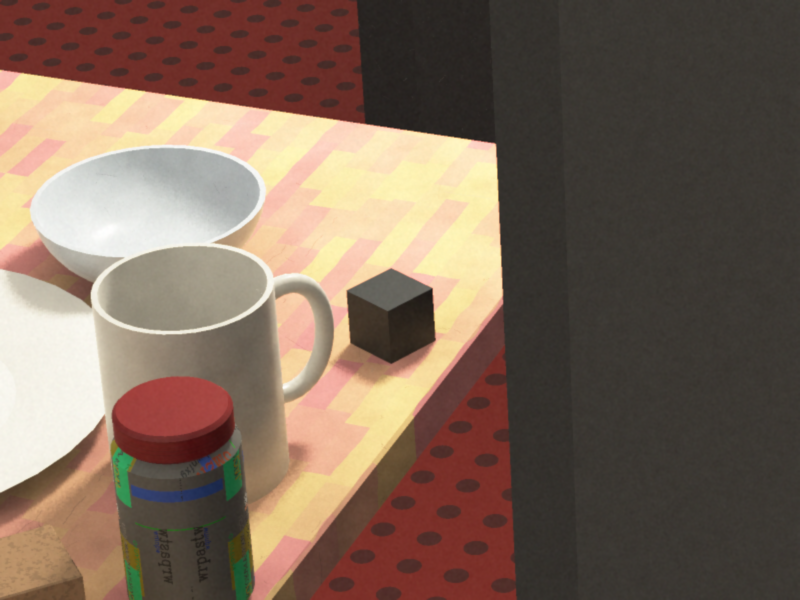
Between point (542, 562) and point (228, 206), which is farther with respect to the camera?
point (228, 206)

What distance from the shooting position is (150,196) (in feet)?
5.921

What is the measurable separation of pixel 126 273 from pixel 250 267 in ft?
0.202

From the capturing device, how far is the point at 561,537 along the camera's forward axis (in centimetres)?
92.9

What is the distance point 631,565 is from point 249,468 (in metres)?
0.583

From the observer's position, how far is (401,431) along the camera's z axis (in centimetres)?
160.9

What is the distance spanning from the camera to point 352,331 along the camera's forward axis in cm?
167.8

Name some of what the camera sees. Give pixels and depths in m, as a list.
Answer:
- bowl [145, 204]: 1.803 m
- jar [181, 492]: 1.425 m

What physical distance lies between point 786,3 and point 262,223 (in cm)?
79.2

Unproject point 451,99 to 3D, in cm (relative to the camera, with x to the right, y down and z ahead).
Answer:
(5.4, -21.2, 334.3)

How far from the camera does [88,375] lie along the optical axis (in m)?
1.644

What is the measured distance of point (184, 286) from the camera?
5.193 ft

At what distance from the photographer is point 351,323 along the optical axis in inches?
65.99

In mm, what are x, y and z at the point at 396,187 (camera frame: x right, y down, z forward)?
(-2, -65, 1834)

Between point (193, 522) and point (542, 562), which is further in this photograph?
point (193, 522)

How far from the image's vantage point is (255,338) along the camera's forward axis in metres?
1.519

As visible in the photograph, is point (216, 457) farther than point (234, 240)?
No

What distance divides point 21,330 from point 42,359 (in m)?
0.033
